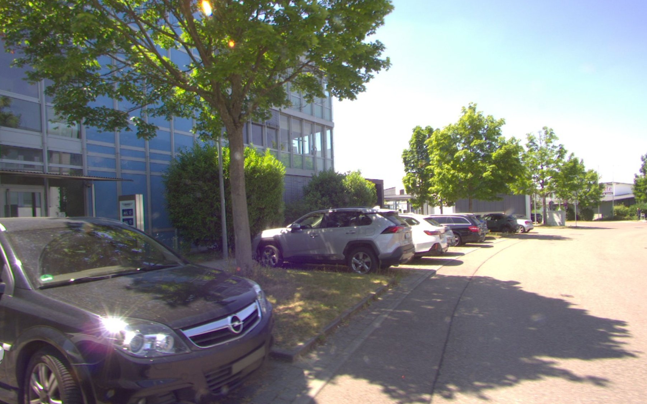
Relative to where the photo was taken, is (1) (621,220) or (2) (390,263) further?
(1) (621,220)

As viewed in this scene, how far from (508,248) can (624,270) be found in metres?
6.51

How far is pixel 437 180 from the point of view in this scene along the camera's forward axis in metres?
24.1

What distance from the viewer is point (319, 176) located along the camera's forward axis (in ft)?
79.3

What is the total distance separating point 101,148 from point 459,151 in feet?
68.4

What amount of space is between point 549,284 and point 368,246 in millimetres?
4048

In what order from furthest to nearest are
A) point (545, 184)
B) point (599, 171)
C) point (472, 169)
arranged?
point (599, 171) > point (545, 184) > point (472, 169)

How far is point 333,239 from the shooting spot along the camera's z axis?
8850mm

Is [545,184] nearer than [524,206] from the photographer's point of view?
Yes

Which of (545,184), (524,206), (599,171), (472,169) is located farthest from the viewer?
(599,171)

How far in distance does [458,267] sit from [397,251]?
3042 millimetres

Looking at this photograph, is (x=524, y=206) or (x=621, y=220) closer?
(x=524, y=206)

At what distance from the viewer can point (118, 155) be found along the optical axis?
13.1 metres

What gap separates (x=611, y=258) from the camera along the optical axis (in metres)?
12.8

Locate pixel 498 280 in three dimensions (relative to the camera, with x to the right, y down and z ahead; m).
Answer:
(4.08, 1.77, 8.27)

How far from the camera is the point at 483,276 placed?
888 centimetres

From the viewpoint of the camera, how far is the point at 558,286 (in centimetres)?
767

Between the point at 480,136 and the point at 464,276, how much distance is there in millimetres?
17139

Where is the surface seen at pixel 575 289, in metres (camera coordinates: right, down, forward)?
(5.22, 1.75, 7.40)

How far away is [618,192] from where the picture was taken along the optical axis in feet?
213

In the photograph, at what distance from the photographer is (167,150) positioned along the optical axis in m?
14.9

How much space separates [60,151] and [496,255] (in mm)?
15887

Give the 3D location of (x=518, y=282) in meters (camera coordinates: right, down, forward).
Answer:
(4.46, 1.78, 8.12)
